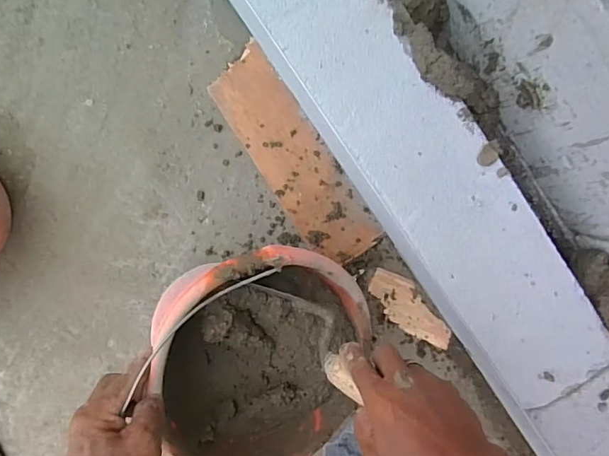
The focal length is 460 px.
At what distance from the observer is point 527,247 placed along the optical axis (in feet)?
1.319

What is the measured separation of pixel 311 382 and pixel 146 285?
26.5cm

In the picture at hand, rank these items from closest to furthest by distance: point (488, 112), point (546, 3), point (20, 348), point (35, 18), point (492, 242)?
point (546, 3), point (492, 242), point (488, 112), point (35, 18), point (20, 348)

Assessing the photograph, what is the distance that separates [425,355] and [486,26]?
1.367ft

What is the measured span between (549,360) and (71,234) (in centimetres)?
58.2

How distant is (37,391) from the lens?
0.642 m

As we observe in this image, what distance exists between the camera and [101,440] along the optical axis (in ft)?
1.062

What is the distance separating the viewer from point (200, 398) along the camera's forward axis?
0.483 meters

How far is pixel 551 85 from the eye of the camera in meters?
0.361

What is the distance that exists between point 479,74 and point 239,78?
283mm

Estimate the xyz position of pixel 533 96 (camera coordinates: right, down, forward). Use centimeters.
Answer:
(18.8, -10.8, 38.7)

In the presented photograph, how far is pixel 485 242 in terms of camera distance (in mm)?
402

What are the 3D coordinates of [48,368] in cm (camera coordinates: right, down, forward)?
(-36.1, 19.9, 63.9)

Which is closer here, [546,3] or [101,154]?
[546,3]

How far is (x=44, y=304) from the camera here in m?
0.630

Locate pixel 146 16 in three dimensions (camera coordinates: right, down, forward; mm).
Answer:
(-195, -262, 576)

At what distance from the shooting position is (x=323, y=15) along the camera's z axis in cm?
38.1

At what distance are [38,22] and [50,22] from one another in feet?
0.051

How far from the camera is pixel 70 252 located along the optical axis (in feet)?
2.038

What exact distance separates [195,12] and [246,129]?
15.6cm

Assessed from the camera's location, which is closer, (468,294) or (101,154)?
(468,294)

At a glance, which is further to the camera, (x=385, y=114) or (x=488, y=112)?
(x=488, y=112)

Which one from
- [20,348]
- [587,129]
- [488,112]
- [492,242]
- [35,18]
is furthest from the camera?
[20,348]
